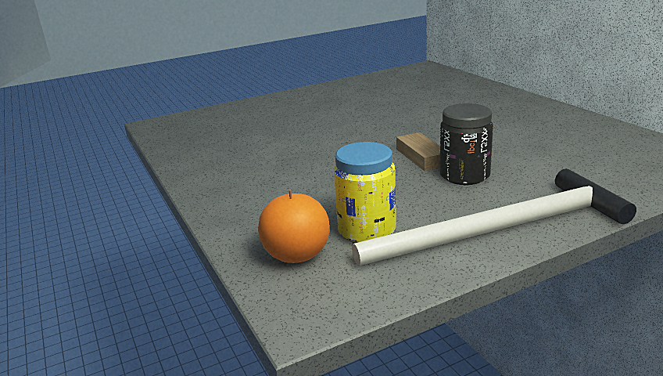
> Need the farther of the block located at (420, 150) and the jar located at (365, 191) from the camera.
The block is the more distant one.
> Need the farther of the point at (456, 223) and the point at (463, 106) from the camera.
The point at (463, 106) is the more distant one.
> Need the farther of the hammer located at (499, 218) and the point at (407, 138) from the camera.
The point at (407, 138) is the more distant one.
> Need the farther of the point at (560, 364) and the point at (215, 349) from the camera.
The point at (215, 349) is the more distant one.
> Need the farther of the point at (549, 204) and the point at (62, 270) from the camera.
The point at (62, 270) is the more distant one.
